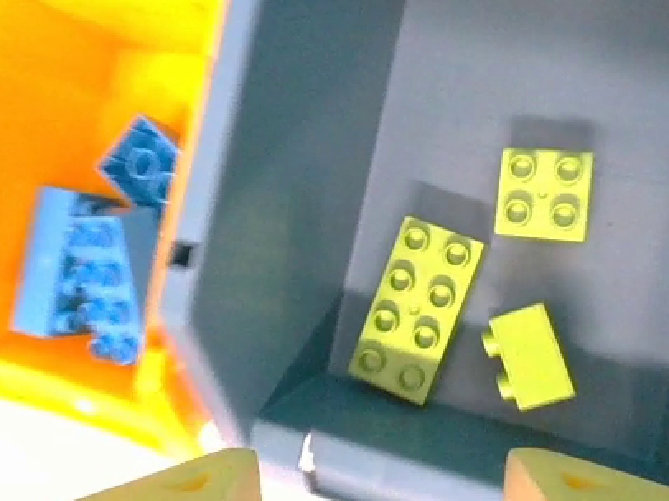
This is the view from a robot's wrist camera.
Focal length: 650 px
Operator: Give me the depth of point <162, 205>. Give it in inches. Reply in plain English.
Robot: Roughly 10.8 inches from the viewpoint.
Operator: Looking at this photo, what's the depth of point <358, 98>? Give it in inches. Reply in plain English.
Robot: Approximately 9.4 inches.
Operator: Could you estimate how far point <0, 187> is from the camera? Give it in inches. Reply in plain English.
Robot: I'd estimate 10.6 inches.
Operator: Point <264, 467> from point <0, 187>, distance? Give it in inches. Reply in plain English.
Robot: About 6.3 inches apart.
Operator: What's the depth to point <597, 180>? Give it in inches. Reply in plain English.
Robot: Point <597, 180> sits about 9.3 inches away.
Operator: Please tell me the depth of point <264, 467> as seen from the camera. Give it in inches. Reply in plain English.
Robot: Looks like 8.3 inches.
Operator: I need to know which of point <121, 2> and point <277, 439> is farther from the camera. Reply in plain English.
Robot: Point <121, 2>, I'd say.
